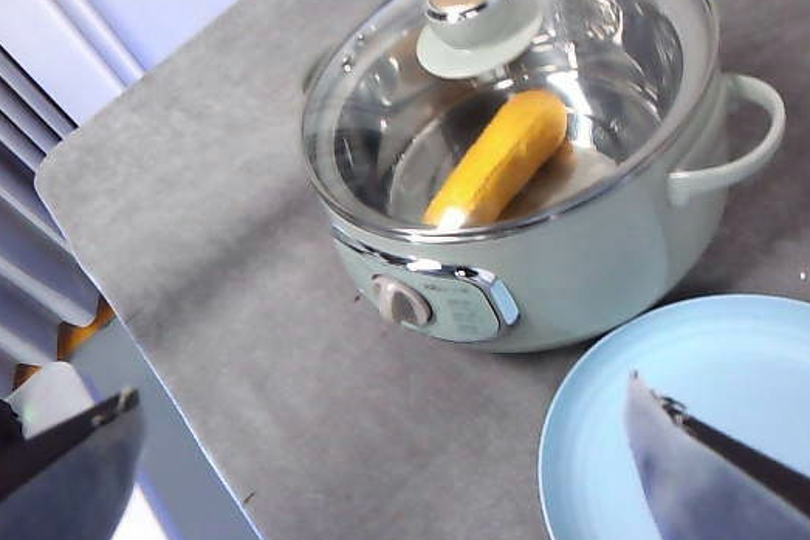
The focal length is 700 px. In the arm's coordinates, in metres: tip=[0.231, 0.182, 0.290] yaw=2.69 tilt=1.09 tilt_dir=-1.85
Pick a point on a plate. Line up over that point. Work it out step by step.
Plate: pixel (767, 376)
Going straight down, the gripper lands: below the picture
Offset right in the picture ≈ 0.132 m
Offset up in the picture ≈ 0.134 m
Picture right, in the arm's axes = (cos(yaw), sin(yaw)) = (cos(2.69), sin(2.69)) = (-0.900, 0.436)
Picture up, in the arm's axes = (-sin(yaw), cos(yaw)) = (-0.436, -0.900)
Move = offset right × picture right + offset up × picture up = 0.132 × (-0.900, 0.436) + 0.134 × (-0.436, -0.900) = (-0.177, -0.063) m
New position = tip + move = (0.231, 0.182) + (-0.177, -0.063) = (0.054, 0.119) m
Distance to move = √((-0.177)² + (-0.063)²) = 0.188 m
Lined up before the move (within 0.02 m)? 0.188 ≥ 0.02, so no
